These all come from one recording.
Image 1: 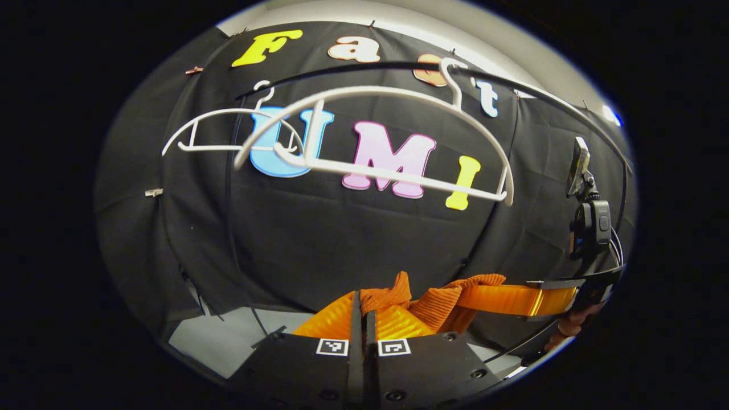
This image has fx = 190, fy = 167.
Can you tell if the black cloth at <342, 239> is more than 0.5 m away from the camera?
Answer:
Yep
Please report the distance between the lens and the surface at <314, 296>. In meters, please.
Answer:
About 0.844 m
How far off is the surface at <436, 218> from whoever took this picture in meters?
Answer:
About 0.827 m
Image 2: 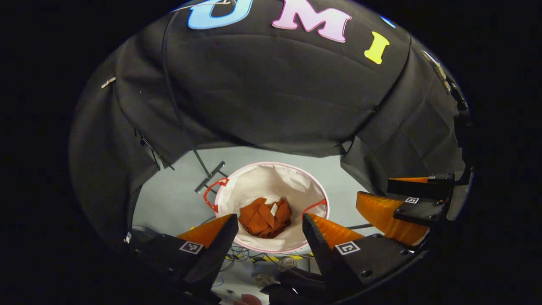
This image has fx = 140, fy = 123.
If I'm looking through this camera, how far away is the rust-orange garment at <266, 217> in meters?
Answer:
About 0.457 m
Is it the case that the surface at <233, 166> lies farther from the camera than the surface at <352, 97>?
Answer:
Yep
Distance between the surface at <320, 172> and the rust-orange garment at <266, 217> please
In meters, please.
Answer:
About 0.766 m
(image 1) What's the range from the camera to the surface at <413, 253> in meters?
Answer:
About 0.863 m
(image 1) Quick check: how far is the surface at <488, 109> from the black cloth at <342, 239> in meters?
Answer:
About 1.089 m
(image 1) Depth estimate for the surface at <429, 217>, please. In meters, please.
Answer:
About 0.815 m
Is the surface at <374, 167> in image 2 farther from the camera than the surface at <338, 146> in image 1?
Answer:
Yep
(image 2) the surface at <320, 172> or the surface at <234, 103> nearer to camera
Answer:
The surface at <234, 103>
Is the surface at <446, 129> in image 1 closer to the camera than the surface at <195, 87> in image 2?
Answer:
Nope
